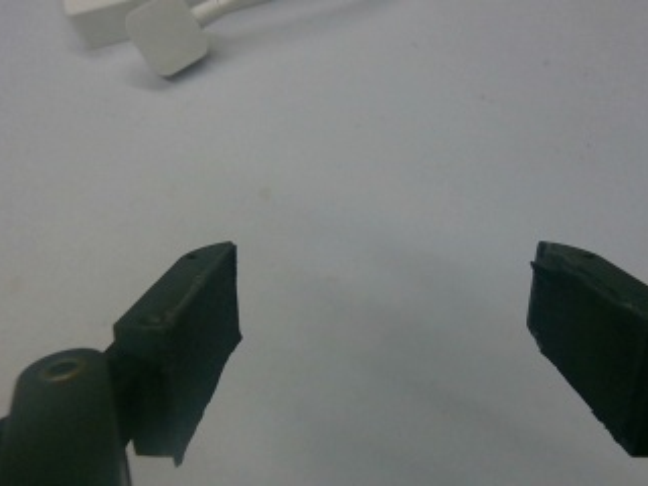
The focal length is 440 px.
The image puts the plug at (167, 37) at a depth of 24.8 centimeters.
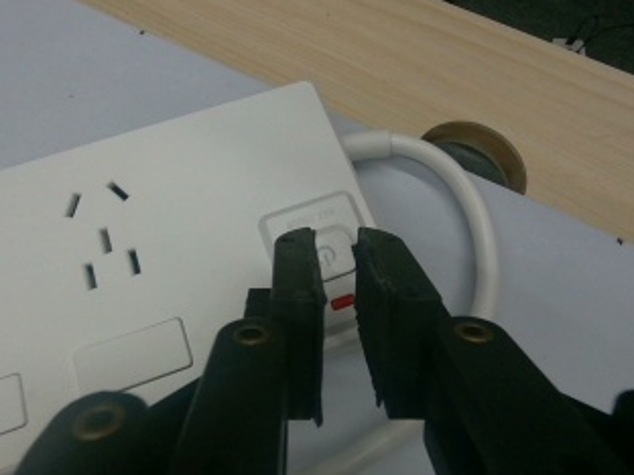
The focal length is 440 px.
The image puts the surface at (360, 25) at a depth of 21.8 centimeters.
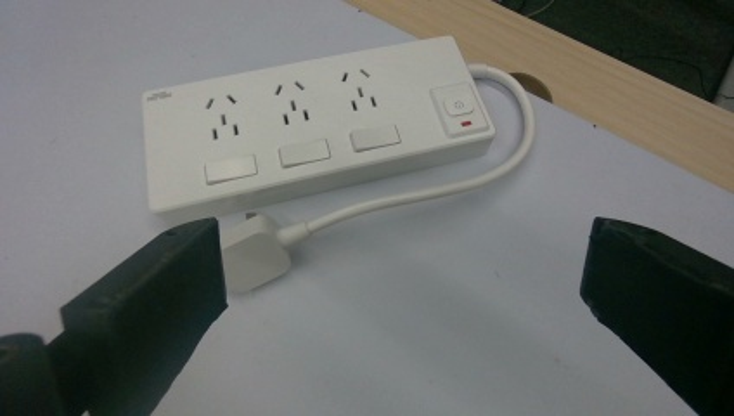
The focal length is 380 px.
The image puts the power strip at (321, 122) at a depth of 23.5 centimeters.
